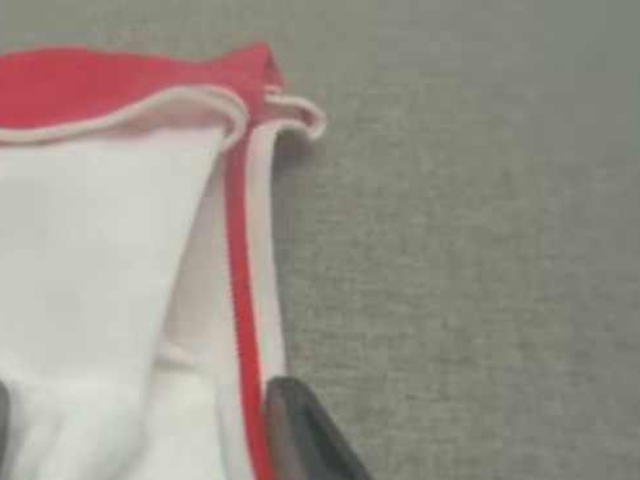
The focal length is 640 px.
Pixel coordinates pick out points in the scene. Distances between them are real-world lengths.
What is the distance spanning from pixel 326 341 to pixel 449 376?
20 mm

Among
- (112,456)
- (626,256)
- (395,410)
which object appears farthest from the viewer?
(626,256)

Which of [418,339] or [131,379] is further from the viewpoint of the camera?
[418,339]

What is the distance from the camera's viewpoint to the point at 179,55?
0.177m

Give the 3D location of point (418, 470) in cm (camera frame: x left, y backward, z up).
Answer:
(-1.4, -9.9, -3.4)

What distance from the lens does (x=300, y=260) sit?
0.126 m

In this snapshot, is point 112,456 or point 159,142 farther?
point 159,142

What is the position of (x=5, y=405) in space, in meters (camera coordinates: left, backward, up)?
(0.046, -0.086, -0.024)

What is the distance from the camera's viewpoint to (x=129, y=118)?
0.122m

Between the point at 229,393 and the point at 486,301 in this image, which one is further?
the point at 486,301

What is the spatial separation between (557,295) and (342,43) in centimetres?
9.1

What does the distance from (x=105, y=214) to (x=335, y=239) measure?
45 mm

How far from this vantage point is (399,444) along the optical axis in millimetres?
102

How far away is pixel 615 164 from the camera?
5.99 inches

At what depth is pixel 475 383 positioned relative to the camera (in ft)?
0.363

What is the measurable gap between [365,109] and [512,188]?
0.038 meters

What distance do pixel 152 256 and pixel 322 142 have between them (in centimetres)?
5.7

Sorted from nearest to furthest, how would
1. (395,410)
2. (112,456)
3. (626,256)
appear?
(112,456) → (395,410) → (626,256)

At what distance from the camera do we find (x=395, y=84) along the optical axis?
0.169 metres

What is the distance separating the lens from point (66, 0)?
202 millimetres

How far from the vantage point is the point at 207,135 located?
124 mm

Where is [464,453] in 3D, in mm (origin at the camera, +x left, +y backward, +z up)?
(-21, -102, -32)

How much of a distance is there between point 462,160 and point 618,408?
0.196ft
